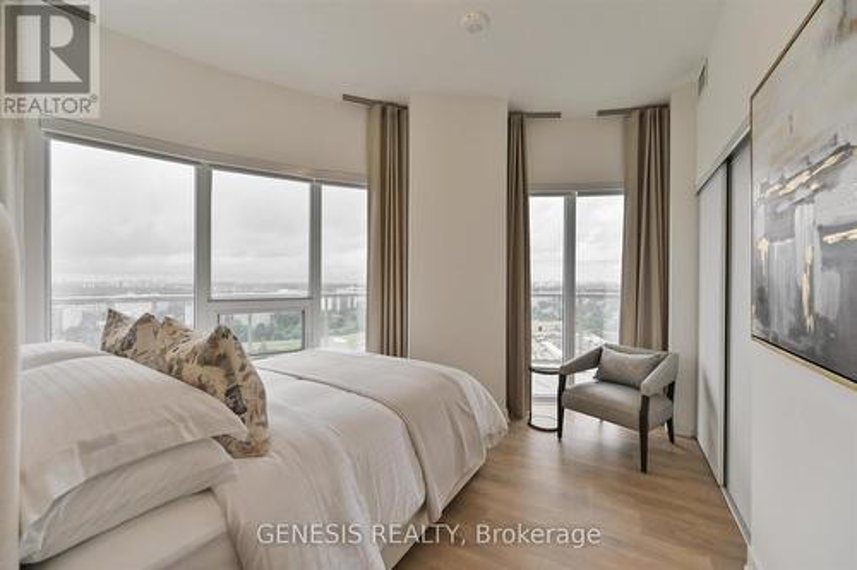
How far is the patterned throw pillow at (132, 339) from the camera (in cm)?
153.3
